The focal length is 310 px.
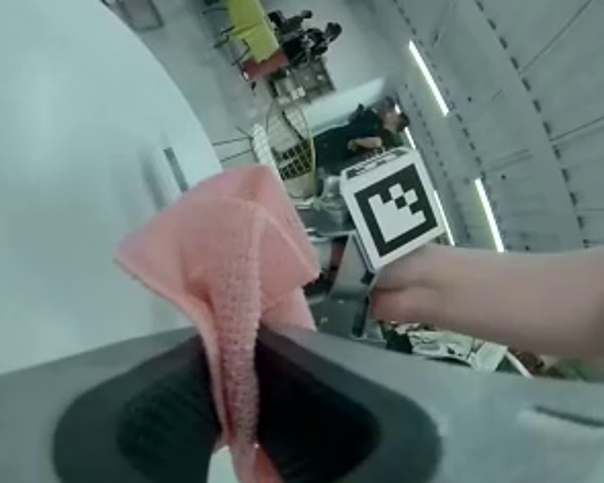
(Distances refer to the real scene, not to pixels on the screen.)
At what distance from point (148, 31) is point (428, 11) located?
350.0cm

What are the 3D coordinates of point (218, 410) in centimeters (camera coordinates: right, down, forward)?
(-2.7, 6.0, 10.2)

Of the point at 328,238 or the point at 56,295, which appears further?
the point at 328,238

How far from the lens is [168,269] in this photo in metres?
0.097

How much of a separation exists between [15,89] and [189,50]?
2.529 meters

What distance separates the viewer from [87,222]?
0.532 feet

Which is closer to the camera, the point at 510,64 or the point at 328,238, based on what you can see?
the point at 328,238

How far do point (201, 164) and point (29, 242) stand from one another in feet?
0.780

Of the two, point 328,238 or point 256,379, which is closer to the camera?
point 256,379

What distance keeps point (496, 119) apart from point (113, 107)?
4118mm

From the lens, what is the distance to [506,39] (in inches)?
95.70

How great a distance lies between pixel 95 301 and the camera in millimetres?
158

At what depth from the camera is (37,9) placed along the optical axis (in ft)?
0.415

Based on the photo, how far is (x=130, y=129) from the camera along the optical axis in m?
0.223

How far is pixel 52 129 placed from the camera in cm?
14.4

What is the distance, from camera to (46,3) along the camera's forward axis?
0.133 meters

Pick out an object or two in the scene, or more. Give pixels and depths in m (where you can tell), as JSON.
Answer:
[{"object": "forearm", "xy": [545, 299]}, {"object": "cloth", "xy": [234, 275], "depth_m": 0.097}]

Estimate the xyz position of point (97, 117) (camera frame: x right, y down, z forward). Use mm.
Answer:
(-152, -89, 185)
